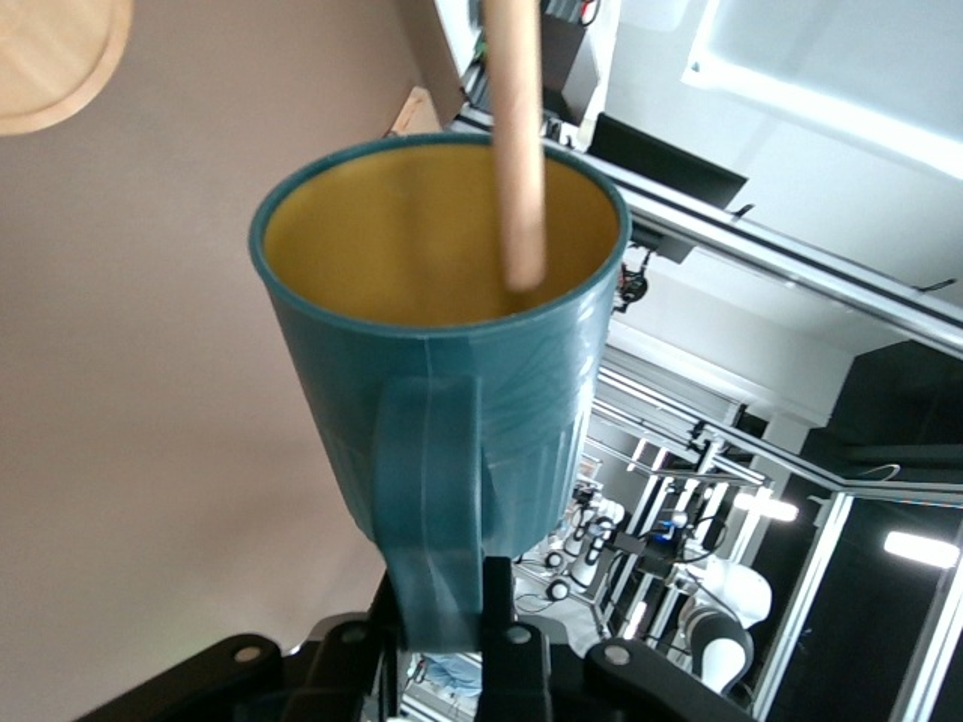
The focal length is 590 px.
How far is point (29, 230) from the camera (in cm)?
30.2
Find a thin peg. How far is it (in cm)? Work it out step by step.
Pixel: (515, 136)
Edge pixels: (493, 147), (542, 144)
Apparent span = √((542 - 493)² + (147 - 144)²) = 49 px
Physical span ≈ 1.1 cm
Depth = focal length × physical span / apparent span = 590 × 1.1 / 49 = 13.2 cm
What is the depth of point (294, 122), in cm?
46.3
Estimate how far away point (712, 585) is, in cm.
104.7
